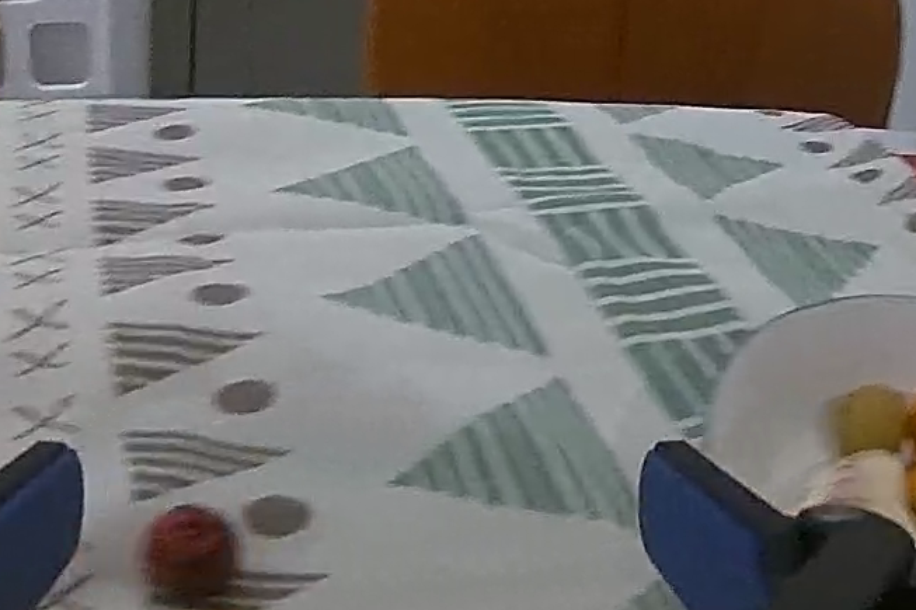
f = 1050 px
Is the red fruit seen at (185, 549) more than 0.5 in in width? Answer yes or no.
yes
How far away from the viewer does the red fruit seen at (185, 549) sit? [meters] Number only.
0.251
